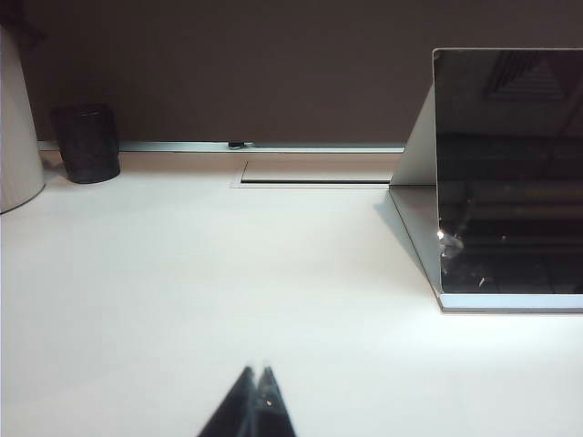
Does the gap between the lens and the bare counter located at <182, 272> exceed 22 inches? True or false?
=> False.
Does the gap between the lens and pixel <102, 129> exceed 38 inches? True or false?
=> False.
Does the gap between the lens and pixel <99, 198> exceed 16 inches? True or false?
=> True.
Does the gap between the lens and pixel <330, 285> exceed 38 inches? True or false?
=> False.
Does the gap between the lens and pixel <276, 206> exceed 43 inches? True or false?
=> False.
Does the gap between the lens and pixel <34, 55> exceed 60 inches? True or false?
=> False.
